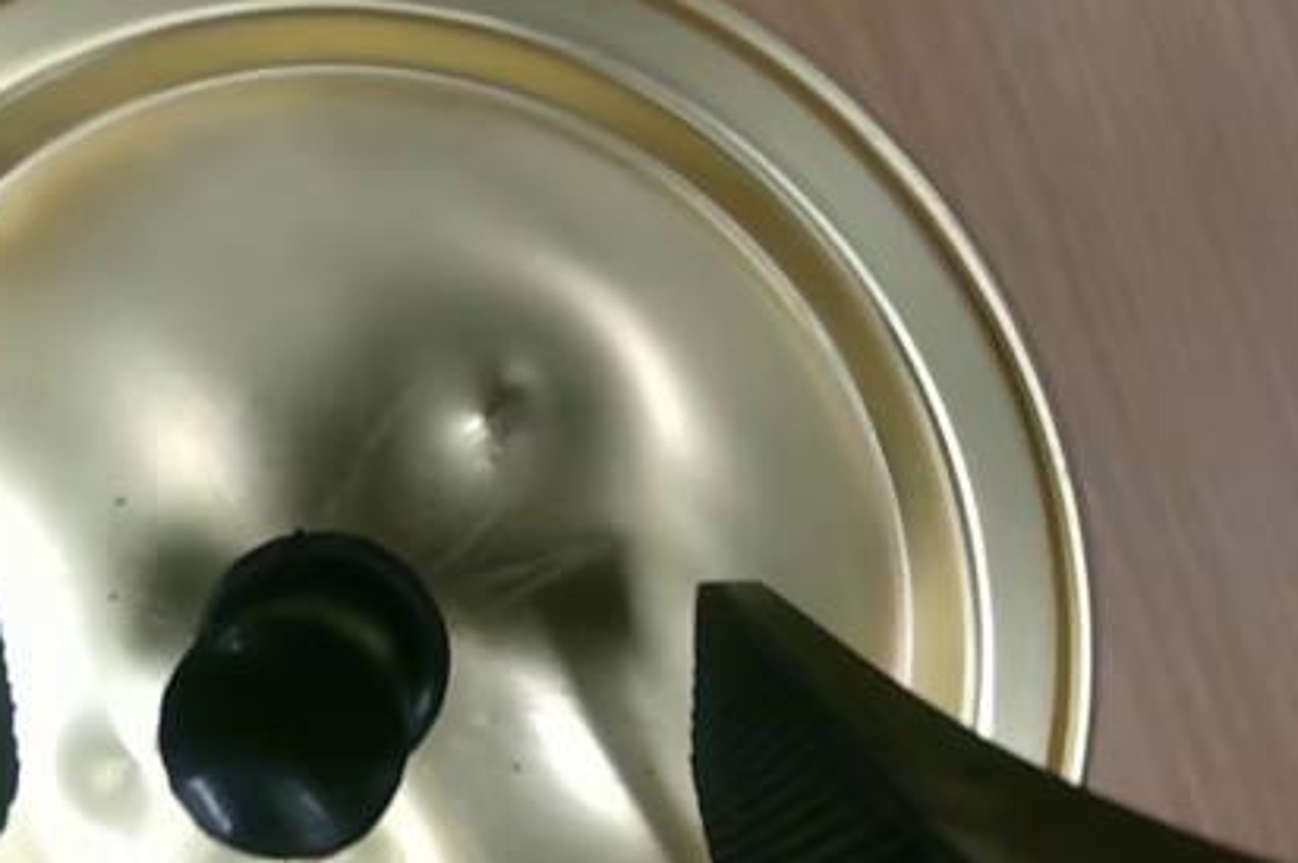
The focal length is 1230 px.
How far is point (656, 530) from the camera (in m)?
0.151
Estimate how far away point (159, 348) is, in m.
0.151
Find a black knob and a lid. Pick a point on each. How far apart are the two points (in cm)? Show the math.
Black knob: at (310, 685), depth ~ 11.7 cm
Lid: at (401, 225), depth ~ 14.8 cm
Difference in the image plane ~ 4.7 cm
Depth difference = 14.8 - 11.7 = 3.1 cm
Straight-line distance = sqrt(difference in the image plane**2 + depth difference**2) = sqrt(4.7**2 + 3.1**2) = 5.6 cm
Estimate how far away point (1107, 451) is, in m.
0.206
